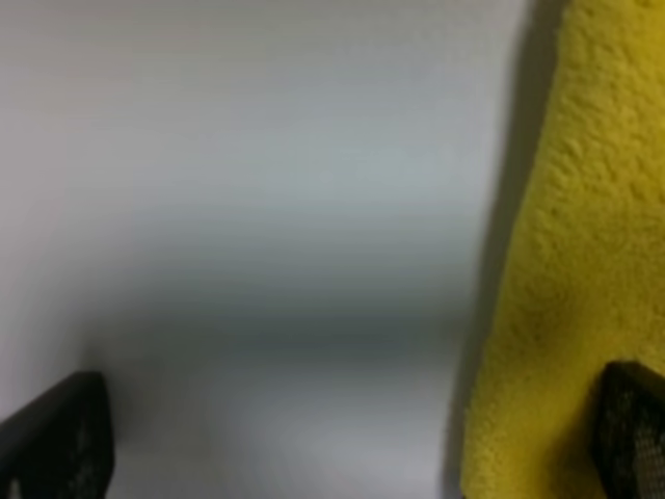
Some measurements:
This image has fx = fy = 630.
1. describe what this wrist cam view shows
A yellow fuzzy cloth lies on the right of a smooth, shiny grey-white surface, with dark gripper fingertips poking in at the two bottom corners.
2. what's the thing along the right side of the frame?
It's a yellow fuzzy cloth, probably a towel.
3. Roughly how far is the spot at column 478, row 310 from the towel located at column 582, row 259 in the actual scene? In inches, please. Number only.
0.8
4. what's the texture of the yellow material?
fuzzy, slightly bumpy pile
